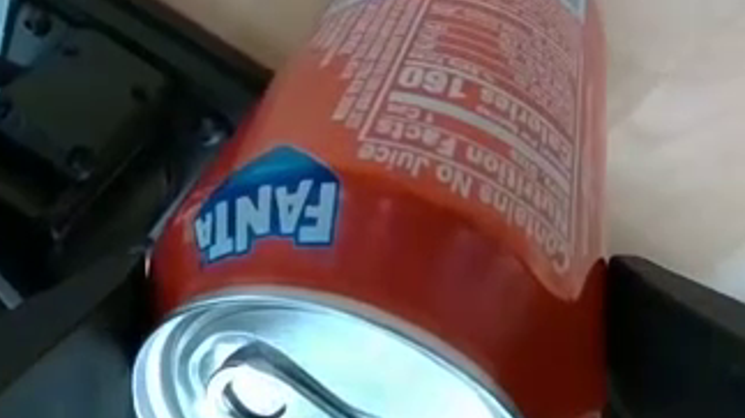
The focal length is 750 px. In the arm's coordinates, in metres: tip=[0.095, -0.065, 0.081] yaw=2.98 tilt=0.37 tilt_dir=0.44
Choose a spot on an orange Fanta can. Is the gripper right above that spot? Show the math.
Orange Fanta can: at (425, 269)
Going straight down, the gripper lands at: (350, 289)
Gap right in the image ≈ 0.012 m
Gap up in the image ≈ 0.020 m
Image right, in the arm's axes = (cos(yaw), sin(yaw)) = (cos(2.98), sin(2.98)) = (-0.987, 0.161)
Image up, in the arm's axes = (-sin(yaw), cos(yaw)) = (-0.161, -0.987)
Move = gap right * image right + gap up * image up = 0.012 * (-0.987, 0.161) + 0.020 * (-0.161, -0.987) = (-0.015, -0.018) m
Goal = tip + move = (0.095, -0.065) + (-0.015, -0.018) = (0.080, -0.083) m
Distance to move = sqrt((-0.015)^2 + (-0.018)^2) = 0.023 m
Lined up (within 0.02 m)? 0.023 >= 0.02, so no
